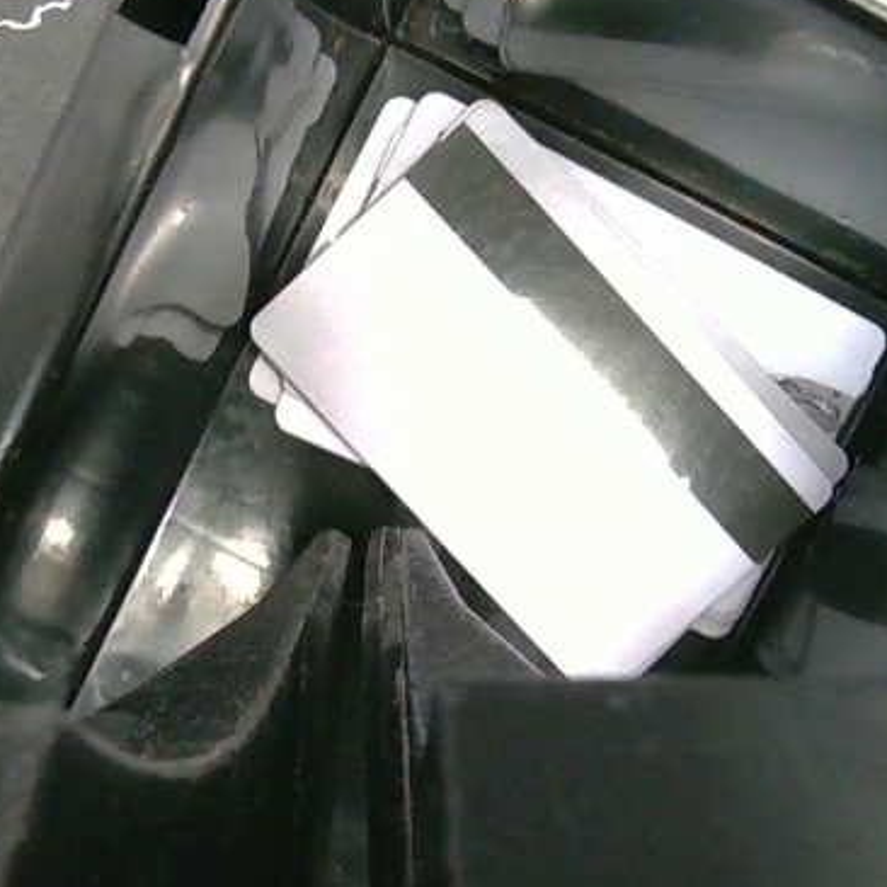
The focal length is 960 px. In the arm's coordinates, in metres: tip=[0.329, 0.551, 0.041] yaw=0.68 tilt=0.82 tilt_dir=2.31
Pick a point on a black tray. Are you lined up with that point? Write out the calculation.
Black tray: pixel (71, 333)
Spot straight below the gripper: (365, 534)
Error right in the picture ≈ -0.020 m
Error up in the picture ≈ 0.030 m
Picture right, in the arm's axes = (cos(yaw), sin(yaw)) = (cos(0.68), sin(0.68)) = (0.778, 0.629)
Picture up, in the arm's axes = (-sin(yaw), cos(yaw)) = (-0.629, 0.778)
Move = error right × picture right + error up × picture up = -0.020 × (0.778, 0.629) + 0.030 × (-0.629, 0.778) = (-0.034, 0.011) m
New position = tip + move = (0.329, 0.551) + (-0.034, 0.011) = (0.295, 0.562) m
Distance to move = √((-0.034)² + 0.011²) = 0.036 m
Lined up (within 0.02 m)? 0.036 ≥ 0.02, so no
